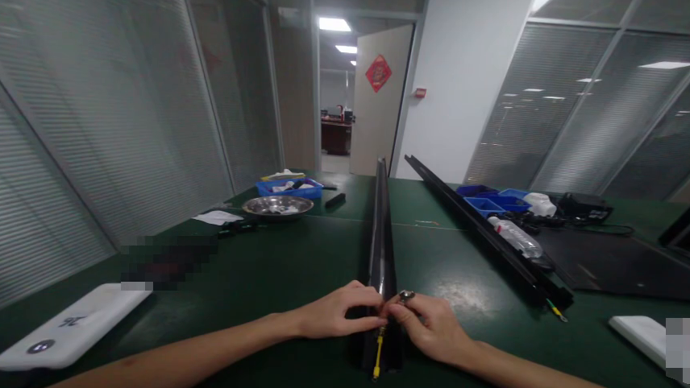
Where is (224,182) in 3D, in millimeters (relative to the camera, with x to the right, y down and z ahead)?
(-1073, -113, 2504)

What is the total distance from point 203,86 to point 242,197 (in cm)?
169.3

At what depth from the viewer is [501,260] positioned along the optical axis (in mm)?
522

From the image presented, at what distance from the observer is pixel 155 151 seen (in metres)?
1.894

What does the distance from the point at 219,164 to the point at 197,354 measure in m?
2.413

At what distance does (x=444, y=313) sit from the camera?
0.899 ft

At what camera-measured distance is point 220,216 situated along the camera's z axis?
0.756 meters

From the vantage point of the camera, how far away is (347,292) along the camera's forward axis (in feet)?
1.109

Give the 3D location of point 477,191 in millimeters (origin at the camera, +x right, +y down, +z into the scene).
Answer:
(546, -17, 981)

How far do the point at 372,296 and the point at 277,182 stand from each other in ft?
2.305

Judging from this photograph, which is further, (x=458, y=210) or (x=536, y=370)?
(x=458, y=210)

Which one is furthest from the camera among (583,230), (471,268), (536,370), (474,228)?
(583,230)

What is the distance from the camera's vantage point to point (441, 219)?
794 millimetres

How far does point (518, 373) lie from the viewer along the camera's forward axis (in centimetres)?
21.9

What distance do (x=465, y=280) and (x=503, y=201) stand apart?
576 mm

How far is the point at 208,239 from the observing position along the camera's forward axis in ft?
2.022

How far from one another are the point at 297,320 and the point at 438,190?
0.910 meters

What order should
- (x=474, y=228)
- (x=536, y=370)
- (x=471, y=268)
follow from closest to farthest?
1. (x=536, y=370)
2. (x=471, y=268)
3. (x=474, y=228)

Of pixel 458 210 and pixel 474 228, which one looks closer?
pixel 474 228

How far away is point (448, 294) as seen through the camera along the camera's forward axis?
1.358ft

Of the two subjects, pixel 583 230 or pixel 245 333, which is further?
pixel 583 230

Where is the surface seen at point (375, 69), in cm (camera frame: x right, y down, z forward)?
(38.3, -183.6, 315.1)

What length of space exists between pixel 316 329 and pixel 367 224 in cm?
44.2
